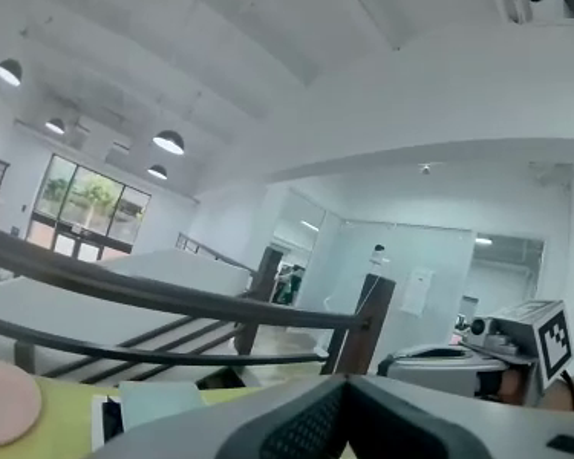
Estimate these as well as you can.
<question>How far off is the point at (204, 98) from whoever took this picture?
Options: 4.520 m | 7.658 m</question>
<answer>4.520 m</answer>
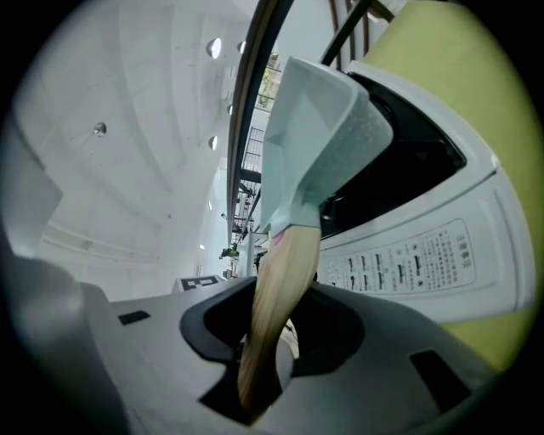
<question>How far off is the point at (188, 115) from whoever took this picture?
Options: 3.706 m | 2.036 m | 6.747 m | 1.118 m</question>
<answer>3.706 m</answer>
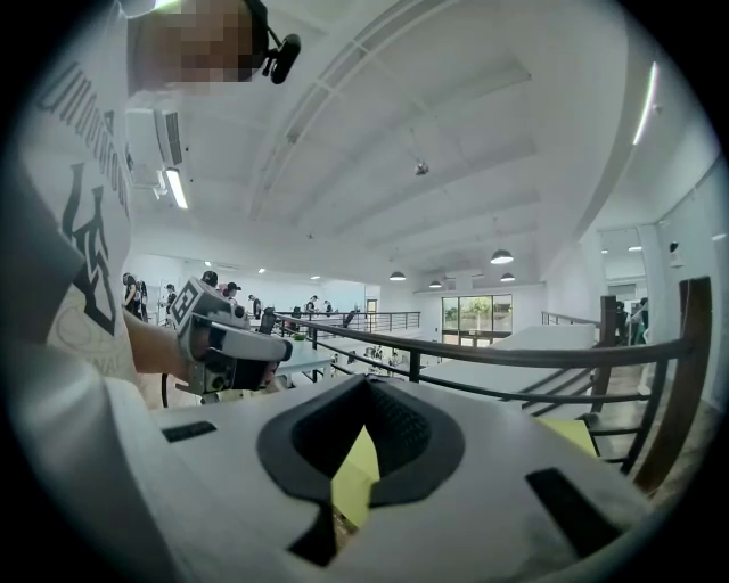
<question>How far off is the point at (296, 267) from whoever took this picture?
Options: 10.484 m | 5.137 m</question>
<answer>5.137 m</answer>
